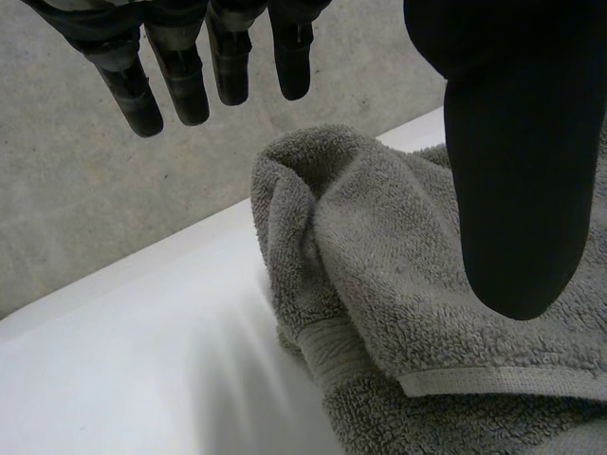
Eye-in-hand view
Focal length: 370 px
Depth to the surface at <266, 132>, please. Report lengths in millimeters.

711 millimeters

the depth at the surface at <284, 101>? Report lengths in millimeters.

710 millimeters

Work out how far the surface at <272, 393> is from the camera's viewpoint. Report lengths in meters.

0.24 meters

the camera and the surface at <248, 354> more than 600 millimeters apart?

no

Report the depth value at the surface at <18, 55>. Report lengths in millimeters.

550 millimeters

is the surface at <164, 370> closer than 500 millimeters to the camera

yes

